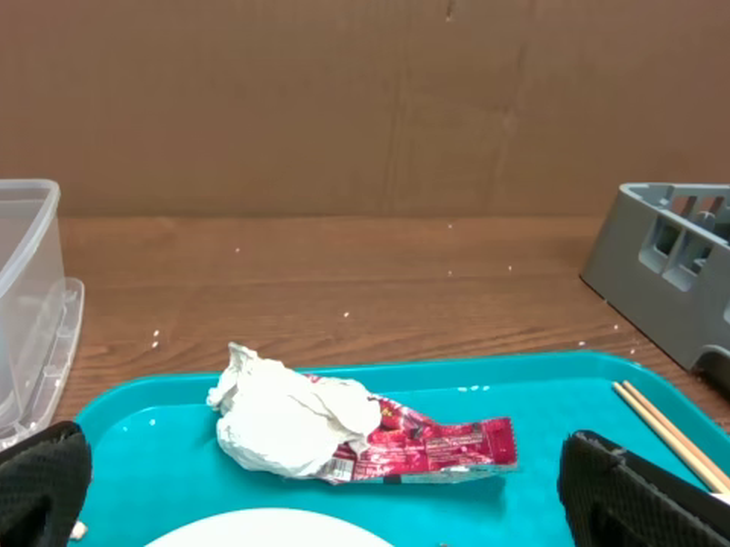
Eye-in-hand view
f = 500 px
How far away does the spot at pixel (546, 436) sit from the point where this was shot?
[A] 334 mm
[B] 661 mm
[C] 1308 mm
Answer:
A
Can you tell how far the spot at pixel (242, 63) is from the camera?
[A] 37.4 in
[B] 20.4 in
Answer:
B
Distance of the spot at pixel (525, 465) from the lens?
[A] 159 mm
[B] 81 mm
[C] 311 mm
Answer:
C
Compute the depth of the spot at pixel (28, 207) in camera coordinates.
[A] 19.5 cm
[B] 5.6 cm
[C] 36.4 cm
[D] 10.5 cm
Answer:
C
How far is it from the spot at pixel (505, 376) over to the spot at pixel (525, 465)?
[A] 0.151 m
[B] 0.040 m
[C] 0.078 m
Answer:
C
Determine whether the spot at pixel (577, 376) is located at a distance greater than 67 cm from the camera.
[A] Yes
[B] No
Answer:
B
